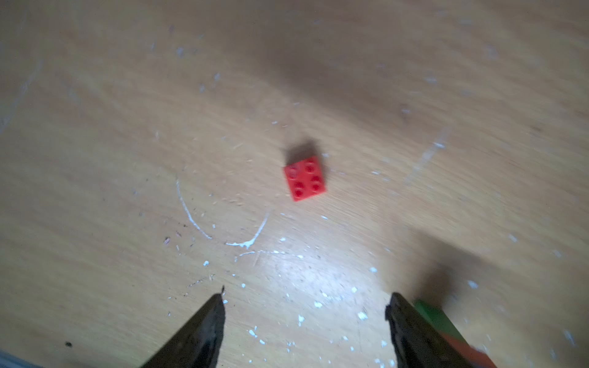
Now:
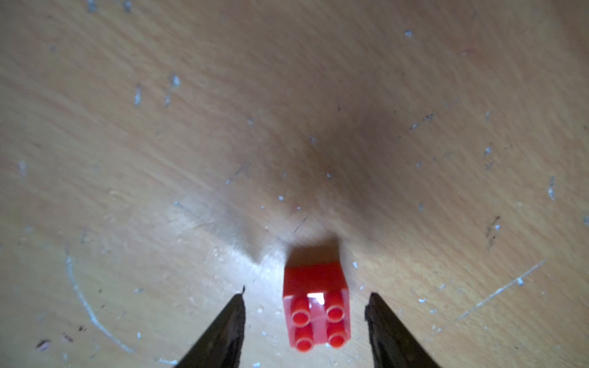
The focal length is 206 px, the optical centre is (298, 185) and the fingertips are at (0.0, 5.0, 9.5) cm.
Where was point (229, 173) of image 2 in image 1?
[247, 115]
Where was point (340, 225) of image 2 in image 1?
[309, 131]
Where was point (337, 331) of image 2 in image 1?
[313, 181]
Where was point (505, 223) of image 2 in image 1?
[411, 107]
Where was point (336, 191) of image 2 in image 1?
[302, 111]
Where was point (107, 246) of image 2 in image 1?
[194, 170]
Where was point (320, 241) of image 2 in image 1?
[300, 144]
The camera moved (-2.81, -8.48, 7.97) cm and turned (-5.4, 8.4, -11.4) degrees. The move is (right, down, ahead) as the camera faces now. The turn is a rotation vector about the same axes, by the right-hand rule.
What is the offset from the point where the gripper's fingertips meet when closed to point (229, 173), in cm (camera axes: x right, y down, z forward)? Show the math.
Match in image 1: (247, 115)
Lens distortion: small
Corrected for the turn = (247, 115) rotated by (5.4, -8.4, 11.4) degrees = (229, 76)
Shift in y = 76 − 173 = -97 px
Pixels from centre = 76 − 185 = -109 px
Depth = (focal length × move down − pixels from centre × move ahead) / shift = (206 × (-8.48) − (-109) × 7.97) / (-97) = (-1746.88 − (-868.73)) / (-97) = -878.15 / (-97) = 9.1 cm
Right of the camera = (x − centre x) × depth / focal length = (229 − 298) × 9.1 / 206 = -3.0 cm
Down from the camera = (y − centre y) × depth / focal length = (173 − 185) × 9.1 / 206 = -0.5 cm
From the fingertips = (right, down, depth) − fingertips = (-3.0, -0.5, 9.1) − (0.0, 5.0, 9.5) = (-3.0, -5.5, -0.4) cm
Between the fingers? no
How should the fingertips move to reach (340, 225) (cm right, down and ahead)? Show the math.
Match in image 1: (309, 131)
Lens distortion: small
Corrected for the turn = (309, 131) rotated by (5.4, -8.4, 11.4) degrees = (292, 110)
Shift in y = 110 − 225 = -115 px
Pixels from centre = 110 − 185 = -75 px
Depth = (focal length × move down − pixels from centre × move ahead) / shift = (206 × (-8.48) − (-75) × 7.97) / (-115) = (-1746.88 − (-597.75)) / (-115) = -1149.13 / (-115) = 10.0 cm
Right of the camera = (x − centre x) × depth / focal length = (340 − 298) × 10.0 / 206 = 2.0 cm
Down from the camera = (y − centre y) × depth / focal length = (225 − 185) × 10.0 / 206 = 1.9 cm
From the fingertips = (right, down, depth) − fingertips = (2.0, 1.9, 10.0) − (0.0, 5.0, 9.5) = (2.0, -3.1, 0.5) cm
Between the fingers? no
